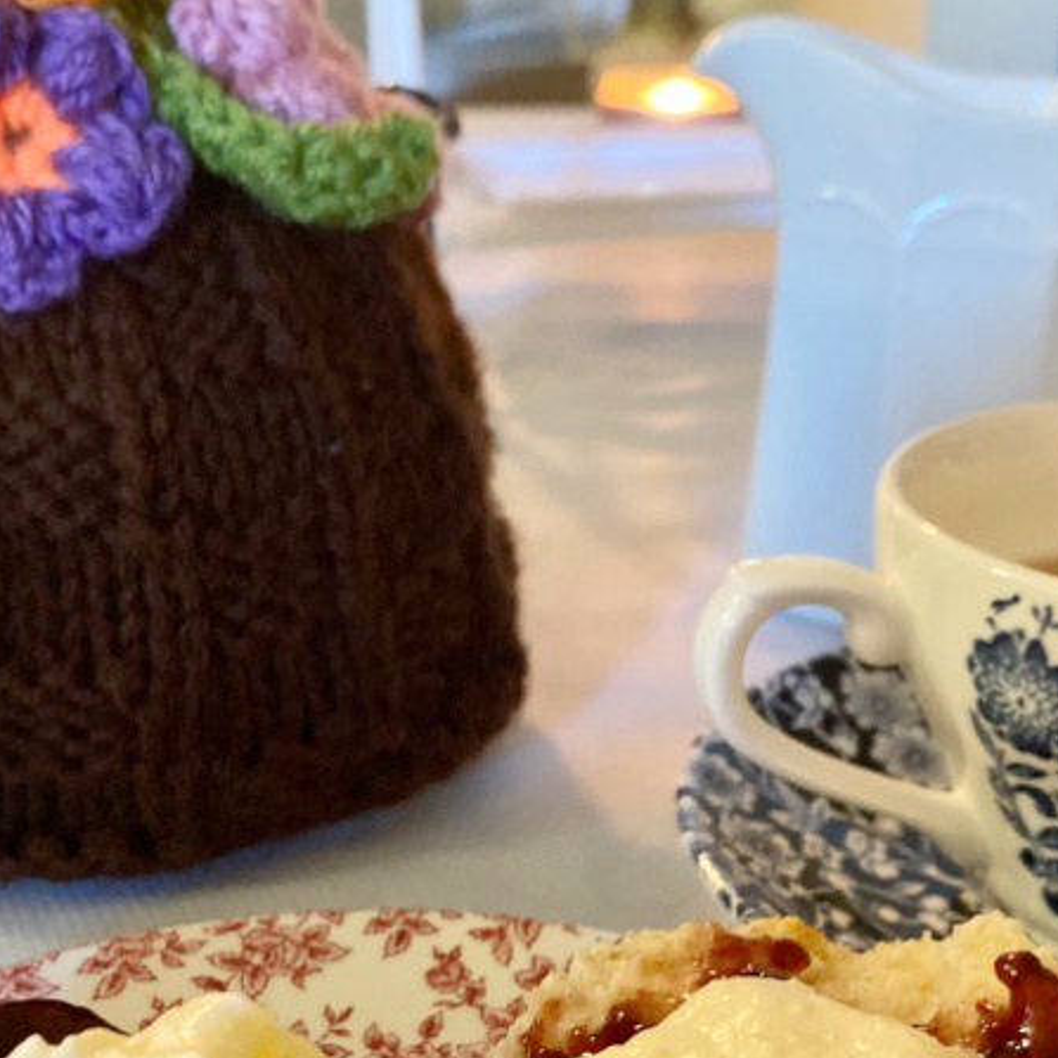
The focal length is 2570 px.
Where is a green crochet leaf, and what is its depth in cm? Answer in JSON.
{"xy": [282, 147], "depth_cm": 39.4}
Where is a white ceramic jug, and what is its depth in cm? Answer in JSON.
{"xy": [962, 256], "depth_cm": 48.2}
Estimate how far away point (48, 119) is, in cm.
39.0
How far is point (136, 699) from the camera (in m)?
0.405
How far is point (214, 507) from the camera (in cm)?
40.1
